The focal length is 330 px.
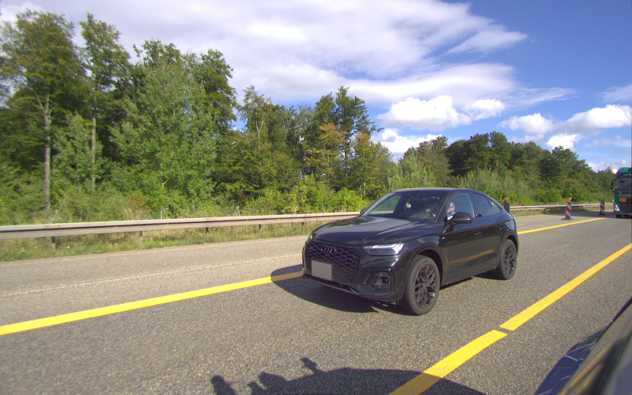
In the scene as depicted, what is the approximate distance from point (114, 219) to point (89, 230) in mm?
1610

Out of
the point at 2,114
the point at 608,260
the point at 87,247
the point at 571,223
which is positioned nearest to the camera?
the point at 608,260

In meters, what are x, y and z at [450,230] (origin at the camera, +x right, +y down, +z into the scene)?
(1.91, 0.49, 4.50)

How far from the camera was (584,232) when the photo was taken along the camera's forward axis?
43.9 ft

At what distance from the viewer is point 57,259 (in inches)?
287

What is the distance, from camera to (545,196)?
5663 cm

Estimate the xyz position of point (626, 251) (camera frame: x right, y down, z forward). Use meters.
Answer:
(8.48, 1.50, 8.79)

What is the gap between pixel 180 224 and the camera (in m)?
9.97

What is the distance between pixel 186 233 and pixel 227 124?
40.6m

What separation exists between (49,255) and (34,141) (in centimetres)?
4746

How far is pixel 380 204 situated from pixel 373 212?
0.21 m

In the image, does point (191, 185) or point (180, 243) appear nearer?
point (180, 243)

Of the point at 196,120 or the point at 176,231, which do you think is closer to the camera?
the point at 176,231

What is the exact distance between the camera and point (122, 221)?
896cm

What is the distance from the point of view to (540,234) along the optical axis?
12.9 metres

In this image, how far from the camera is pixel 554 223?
1820 centimetres

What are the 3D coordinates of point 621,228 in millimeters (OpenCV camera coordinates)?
(14723, 1580, 15513)

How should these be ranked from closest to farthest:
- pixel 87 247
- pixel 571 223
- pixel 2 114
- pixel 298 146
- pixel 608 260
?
1. pixel 608 260
2. pixel 87 247
3. pixel 571 223
4. pixel 2 114
5. pixel 298 146

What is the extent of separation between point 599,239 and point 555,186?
178 ft

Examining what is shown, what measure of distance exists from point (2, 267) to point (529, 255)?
11654 mm

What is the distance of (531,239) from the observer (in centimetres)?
1108

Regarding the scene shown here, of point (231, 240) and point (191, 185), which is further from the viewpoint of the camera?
point (191, 185)

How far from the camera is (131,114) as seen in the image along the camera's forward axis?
781 inches
